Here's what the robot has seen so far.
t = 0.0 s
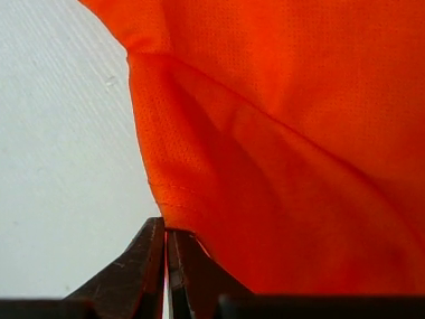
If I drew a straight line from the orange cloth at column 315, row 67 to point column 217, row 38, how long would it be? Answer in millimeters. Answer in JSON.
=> {"result_mm": 41}
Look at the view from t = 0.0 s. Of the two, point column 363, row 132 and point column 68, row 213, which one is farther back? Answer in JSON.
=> {"result": "point column 68, row 213"}
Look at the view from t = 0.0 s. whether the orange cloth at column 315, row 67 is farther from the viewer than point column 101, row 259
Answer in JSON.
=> {"result": false}
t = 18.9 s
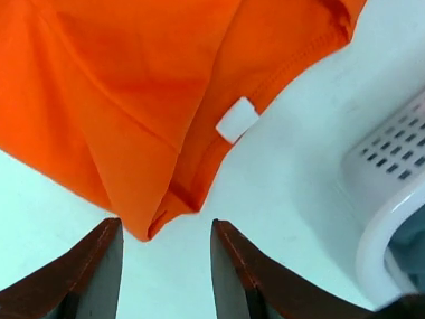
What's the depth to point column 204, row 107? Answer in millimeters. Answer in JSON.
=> {"result_mm": 276}
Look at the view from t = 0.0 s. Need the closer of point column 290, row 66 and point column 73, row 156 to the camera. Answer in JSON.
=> {"result": "point column 290, row 66"}
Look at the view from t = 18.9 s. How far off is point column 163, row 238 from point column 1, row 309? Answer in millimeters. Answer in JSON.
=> {"result_mm": 245}
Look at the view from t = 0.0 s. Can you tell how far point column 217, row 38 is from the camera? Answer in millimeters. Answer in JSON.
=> {"result_mm": 183}
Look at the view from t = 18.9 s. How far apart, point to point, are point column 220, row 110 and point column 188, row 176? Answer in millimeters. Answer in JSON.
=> {"result_mm": 49}
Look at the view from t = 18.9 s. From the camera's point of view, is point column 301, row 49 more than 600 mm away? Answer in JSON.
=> {"result": false}
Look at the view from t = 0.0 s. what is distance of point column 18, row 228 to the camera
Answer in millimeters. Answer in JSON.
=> {"result_mm": 276}
